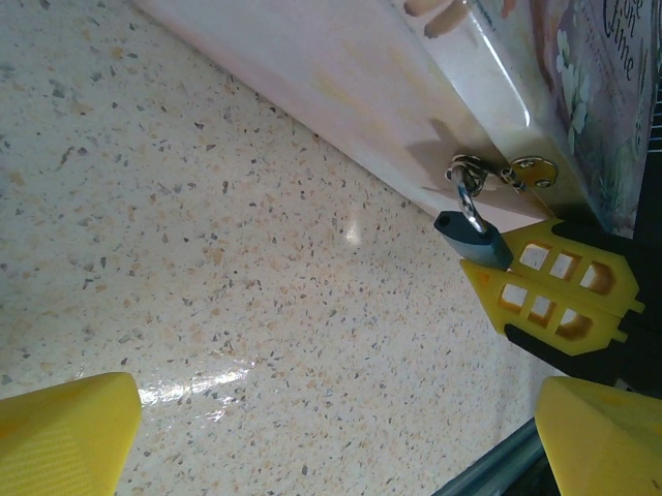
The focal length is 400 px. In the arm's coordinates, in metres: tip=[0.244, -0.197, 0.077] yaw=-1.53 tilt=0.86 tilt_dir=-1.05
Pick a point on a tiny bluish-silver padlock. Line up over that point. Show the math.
Tiny bluish-silver padlock: pixel (472, 237)
Where the gripper would land: (199, 329)
Gap right in the image ≈ 0.073 m
Gap up in the image ≈ 0.032 m
Image right, in the arm's axes = (cos(yaw), sin(yaw)) = (cos(-1.53), sin(-1.53)) = (0.041, -0.999)
Image up, in the arm's axes = (-sin(yaw), cos(yaw)) = (0.999, 0.041)
Move = gap right · image right + gap up · image up = 0.073 · (0.041, -0.999) + 0.032 · (0.999, 0.041) = (0.035, -0.072) m
Goal = tip + move = (0.244, -0.197) + (0.035, -0.072) = (0.279, -0.269) m
Distance to move = √(0.035² + (-0.072)²) = 0.080 m
Lined up already (within 0.02 m)? 0.080 ≥ 0.02, so no
